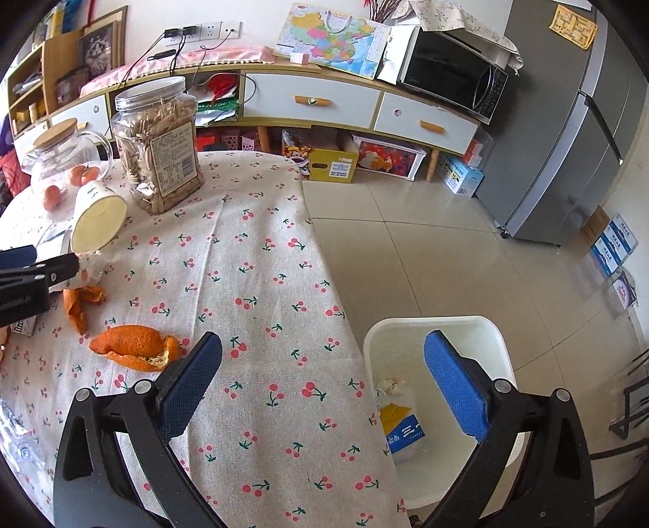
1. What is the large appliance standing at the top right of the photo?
A refrigerator
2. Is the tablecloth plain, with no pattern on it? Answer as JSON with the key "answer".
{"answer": "no"}
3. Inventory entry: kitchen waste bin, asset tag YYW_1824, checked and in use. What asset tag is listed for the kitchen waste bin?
The asset tag listed for the kitchen waste bin is YYW_1824.
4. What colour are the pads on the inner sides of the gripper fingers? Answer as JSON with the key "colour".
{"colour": "blue"}
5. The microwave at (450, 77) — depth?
~63 centimetres
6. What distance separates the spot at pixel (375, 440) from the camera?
~16 centimetres
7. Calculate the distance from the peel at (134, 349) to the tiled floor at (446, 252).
~88 centimetres
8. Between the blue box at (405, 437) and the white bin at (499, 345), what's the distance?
~25 centimetres
